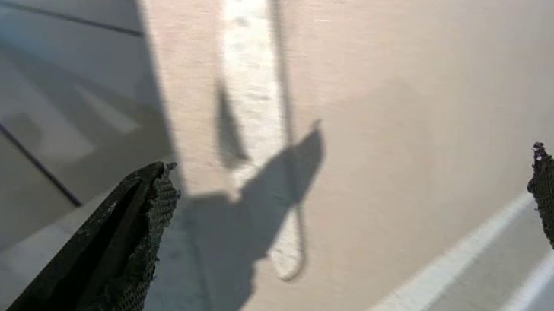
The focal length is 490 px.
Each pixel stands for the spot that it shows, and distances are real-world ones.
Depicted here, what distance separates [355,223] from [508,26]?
0.142 metres

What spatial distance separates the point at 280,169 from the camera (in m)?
0.202

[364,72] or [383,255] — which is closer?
[364,72]

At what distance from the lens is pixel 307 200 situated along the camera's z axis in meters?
0.215

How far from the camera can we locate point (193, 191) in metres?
0.180

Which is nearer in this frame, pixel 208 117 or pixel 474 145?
pixel 208 117

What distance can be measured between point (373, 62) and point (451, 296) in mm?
185

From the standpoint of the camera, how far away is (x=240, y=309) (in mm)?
210

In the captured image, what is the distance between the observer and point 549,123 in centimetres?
33.5

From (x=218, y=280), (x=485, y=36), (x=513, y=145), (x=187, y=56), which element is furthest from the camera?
(x=513, y=145)

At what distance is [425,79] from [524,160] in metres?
0.140

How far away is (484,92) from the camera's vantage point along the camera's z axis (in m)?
0.274

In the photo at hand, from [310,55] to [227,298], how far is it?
106 millimetres

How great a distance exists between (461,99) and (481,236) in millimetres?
113

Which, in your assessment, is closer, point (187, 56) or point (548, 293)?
point (187, 56)

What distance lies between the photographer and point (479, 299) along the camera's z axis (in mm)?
308

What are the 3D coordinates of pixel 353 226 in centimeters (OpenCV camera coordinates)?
(3.8, 3.5, 23.9)

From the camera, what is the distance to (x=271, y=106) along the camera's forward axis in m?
0.190

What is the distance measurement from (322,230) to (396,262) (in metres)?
0.070

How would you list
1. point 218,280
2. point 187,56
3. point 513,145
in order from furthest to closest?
1. point 513,145
2. point 218,280
3. point 187,56

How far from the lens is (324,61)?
0.199 meters

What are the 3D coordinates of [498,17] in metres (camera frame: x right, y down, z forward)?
(0.119, -0.074, 0.261)

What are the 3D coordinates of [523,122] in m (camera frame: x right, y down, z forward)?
(0.162, -0.022, 0.312)
